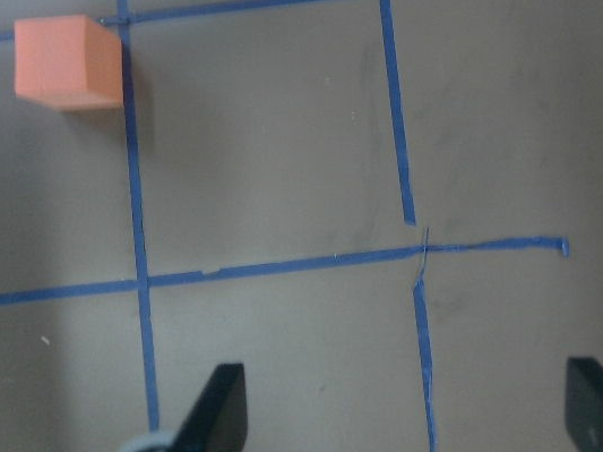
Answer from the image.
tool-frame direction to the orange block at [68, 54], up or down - up
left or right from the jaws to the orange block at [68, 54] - left
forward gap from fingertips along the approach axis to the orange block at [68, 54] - 274 millimeters
